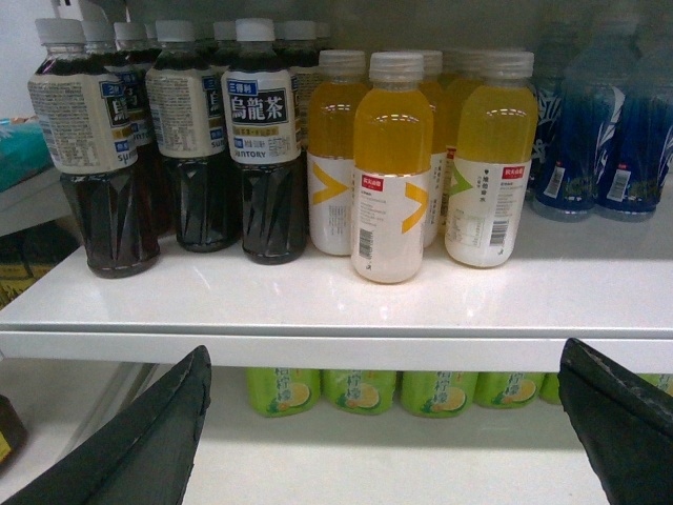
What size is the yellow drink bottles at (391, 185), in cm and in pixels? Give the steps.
Real size: about 18.4 cm
Endpoints: (389, 283), (395, 52)
Size in the image = sqrt((395 - 389)^2 + (283 - 52)^2) = 231 px
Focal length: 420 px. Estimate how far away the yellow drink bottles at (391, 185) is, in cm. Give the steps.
Depth = focal length * real size / size in the image = 420 * 18.4 / 231 = 33.5 cm
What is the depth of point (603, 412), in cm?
8.2
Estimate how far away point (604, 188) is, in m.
0.506
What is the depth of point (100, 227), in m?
0.362
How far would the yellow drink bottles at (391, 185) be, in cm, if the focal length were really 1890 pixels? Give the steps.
Depth = focal length * real size / size in the image = 1890 * 18.4 / 231 = 150.5 cm
